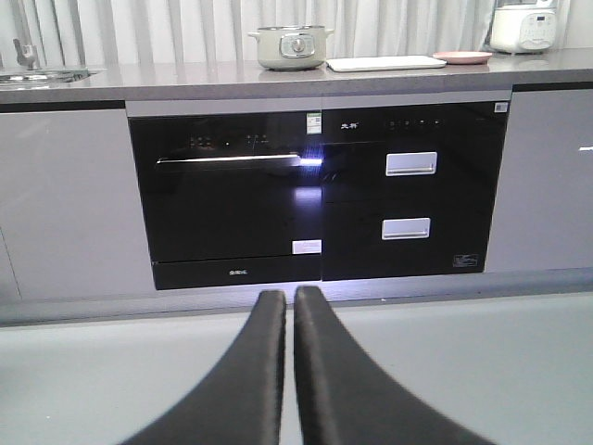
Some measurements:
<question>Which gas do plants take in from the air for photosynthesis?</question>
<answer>Carbon dioxide</answer>
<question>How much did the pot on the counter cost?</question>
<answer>I can't tell from the photo.</answer>
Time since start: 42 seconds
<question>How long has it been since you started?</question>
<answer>42 seconds</answer>
<question>Order point column 242, row 45 and the cream pot at column 290, row 46 by distance to the camera: which is closest?</question>
<answer>cream pot at column 290, row 46</answer>
<question>What is the Euclidean distance between the pink plate at column 462, row 57 and point column 321, row 157 (centimeters)?</question>
<answer>59</answer>
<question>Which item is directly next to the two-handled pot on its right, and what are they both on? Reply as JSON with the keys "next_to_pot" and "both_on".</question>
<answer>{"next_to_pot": "white board", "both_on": "countertop"}</answer>
<question>Could you estimate how far the pink plate at column 462, row 57 is from the camera (centimeters)?</question>
<answer>153</answer>
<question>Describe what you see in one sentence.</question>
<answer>I see a long kitchen counter with grey cabinets and black panels below it, and a pot, a white board, a pink dish and a white appliance on top.</answer>
